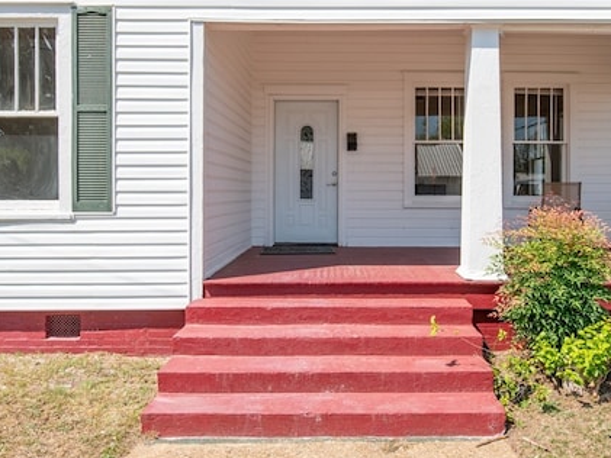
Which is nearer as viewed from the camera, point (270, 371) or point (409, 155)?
point (270, 371)

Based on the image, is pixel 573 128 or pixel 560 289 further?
pixel 573 128

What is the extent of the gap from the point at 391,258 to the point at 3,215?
12.1 feet

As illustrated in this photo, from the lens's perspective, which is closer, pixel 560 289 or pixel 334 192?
pixel 560 289

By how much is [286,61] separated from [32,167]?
10.9 ft

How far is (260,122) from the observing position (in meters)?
6.42

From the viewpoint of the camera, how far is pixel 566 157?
6.52m

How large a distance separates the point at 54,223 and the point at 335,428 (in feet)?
9.40

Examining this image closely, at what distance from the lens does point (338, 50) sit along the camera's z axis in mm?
6351

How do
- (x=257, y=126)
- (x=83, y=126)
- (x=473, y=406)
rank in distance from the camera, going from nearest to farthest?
(x=473, y=406), (x=83, y=126), (x=257, y=126)

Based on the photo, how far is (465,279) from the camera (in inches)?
170

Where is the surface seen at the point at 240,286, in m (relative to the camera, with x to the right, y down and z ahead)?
(-0.55, 0.48, 4.30)

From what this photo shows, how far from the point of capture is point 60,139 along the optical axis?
4.28 metres

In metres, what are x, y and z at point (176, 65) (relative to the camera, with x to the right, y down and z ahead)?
(-1.09, -1.38, 4.26)

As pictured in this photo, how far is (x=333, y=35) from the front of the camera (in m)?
6.31

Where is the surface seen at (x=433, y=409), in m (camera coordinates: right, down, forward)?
(0.80, 1.13, 3.22)

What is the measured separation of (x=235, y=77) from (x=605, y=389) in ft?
14.6

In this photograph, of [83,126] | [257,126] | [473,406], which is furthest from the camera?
[257,126]

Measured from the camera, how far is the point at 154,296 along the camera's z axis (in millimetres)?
4376

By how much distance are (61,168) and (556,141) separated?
582 centimetres

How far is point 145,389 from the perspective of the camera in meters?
3.85

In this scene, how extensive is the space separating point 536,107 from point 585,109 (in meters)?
0.63

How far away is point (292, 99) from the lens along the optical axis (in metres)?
6.45
